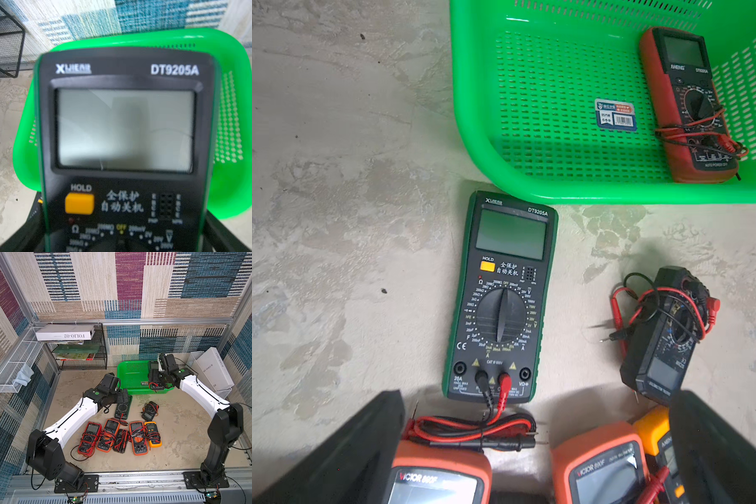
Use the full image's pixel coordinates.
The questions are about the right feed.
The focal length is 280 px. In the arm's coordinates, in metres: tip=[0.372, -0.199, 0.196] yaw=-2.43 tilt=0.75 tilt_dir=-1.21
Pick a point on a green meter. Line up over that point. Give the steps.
Green meter: pixel (501, 297)
Where the gripper would land: (486, 351)
Offset right in the picture ≈ 0.010 m
Offset up in the picture ≈ 0.041 m
Picture right, in the arm's axes = (cos(yaw), sin(yaw)) = (cos(-2.43), sin(-2.43)) = (-0.757, -0.653)
Picture up, in the arm's axes = (-sin(yaw), cos(yaw)) = (0.653, -0.757)
Move = offset right × picture right + offset up × picture up = 0.010 × (-0.757, -0.653) + 0.041 × (0.653, -0.757) = (0.019, -0.038) m
New position = tip + move = (0.372, -0.199) + (0.019, -0.038) = (0.391, -0.237) m
Distance to move = √(0.019² + (-0.038)²) = 0.042 m
Lined up to begin with (within 0.02 m)? 0.042 ≥ 0.02, so no
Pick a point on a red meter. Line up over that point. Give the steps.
Red meter: pixel (688, 103)
Where the gripper would land: (486, 351)
Offset right in the picture ≈ 0.218 m
Offset up in the picture ≈ 0.249 m
Picture right, in the arm's axes = (cos(yaw), sin(yaw)) = (cos(-2.43), sin(-2.43)) = (-0.757, -0.653)
Picture up, in the arm's axes = (-sin(yaw), cos(yaw)) = (0.653, -0.757)
Move = offset right × picture right + offset up × picture up = 0.218 × (-0.757, -0.653) + 0.249 × (0.653, -0.757) = (-0.002, -0.331) m
New position = tip + move = (0.372, -0.199) + (-0.002, -0.331) = (0.370, -0.530) m
Distance to move = √((-0.002)² + (-0.331)²) = 0.331 m
Lined up to begin with (within 0.02 m)? 0.331 ≥ 0.02, so no
